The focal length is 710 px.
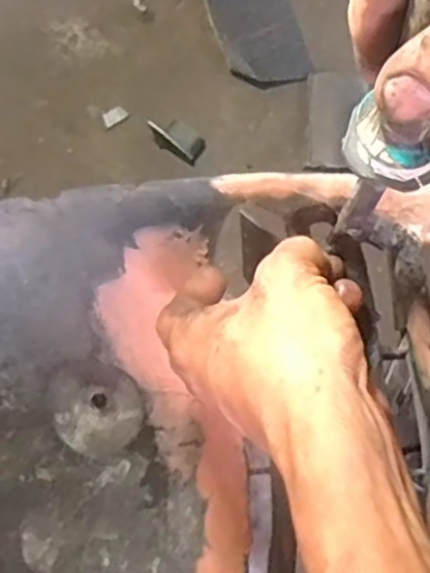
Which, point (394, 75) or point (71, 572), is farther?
point (71, 572)

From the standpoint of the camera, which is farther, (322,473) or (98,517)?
(98,517)

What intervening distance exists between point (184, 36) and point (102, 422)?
303 millimetres

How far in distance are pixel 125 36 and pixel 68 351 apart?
271 millimetres

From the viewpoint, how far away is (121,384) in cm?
43.9

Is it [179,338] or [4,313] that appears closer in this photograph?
[179,338]

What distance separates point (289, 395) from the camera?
0.821 ft

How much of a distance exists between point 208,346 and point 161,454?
162 mm

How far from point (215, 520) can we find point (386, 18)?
0.30 metres

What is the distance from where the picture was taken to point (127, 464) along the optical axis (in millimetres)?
437

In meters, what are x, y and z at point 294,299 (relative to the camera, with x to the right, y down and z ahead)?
(0.031, 0.005, 0.274)

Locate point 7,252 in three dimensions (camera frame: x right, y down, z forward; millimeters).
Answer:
(-114, -19, 398)

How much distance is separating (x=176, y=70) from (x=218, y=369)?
34.3 cm

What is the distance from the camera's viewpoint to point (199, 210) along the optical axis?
0.35m

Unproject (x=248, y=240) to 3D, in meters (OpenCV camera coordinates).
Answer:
(0.018, -0.025, 0.385)

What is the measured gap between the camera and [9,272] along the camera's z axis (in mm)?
406

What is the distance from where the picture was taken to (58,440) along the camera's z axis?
17.81 inches

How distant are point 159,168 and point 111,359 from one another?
0.17 m

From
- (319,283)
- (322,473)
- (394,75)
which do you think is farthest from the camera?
(319,283)

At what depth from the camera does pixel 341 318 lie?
0.27 metres

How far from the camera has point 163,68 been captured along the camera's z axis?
0.56m

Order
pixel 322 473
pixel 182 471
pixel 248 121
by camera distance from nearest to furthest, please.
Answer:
pixel 322 473, pixel 182 471, pixel 248 121

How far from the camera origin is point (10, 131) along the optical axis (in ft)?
1.79
